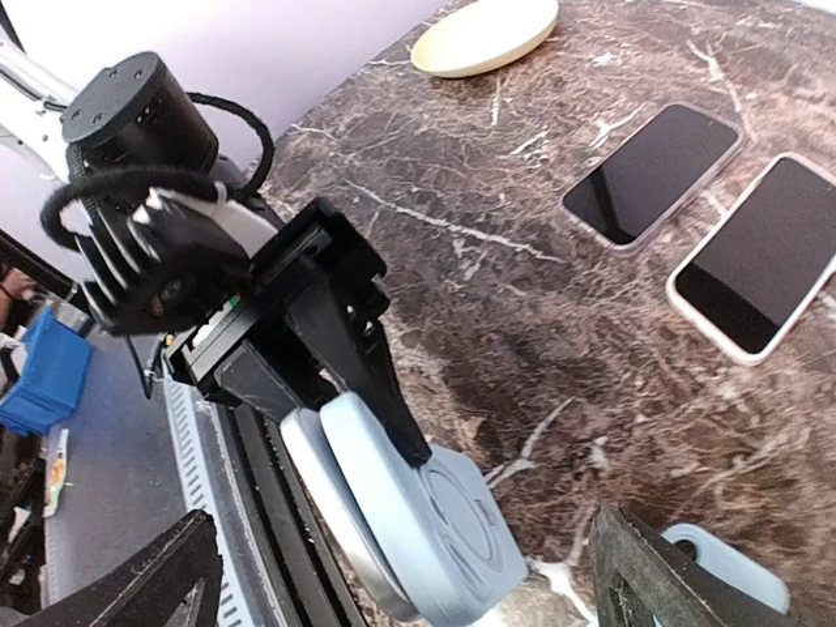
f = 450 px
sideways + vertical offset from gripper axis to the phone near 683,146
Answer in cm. Shift 20.1 cm right and 8.2 cm up.
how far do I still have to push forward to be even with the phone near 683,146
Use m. It's 0.233 m.
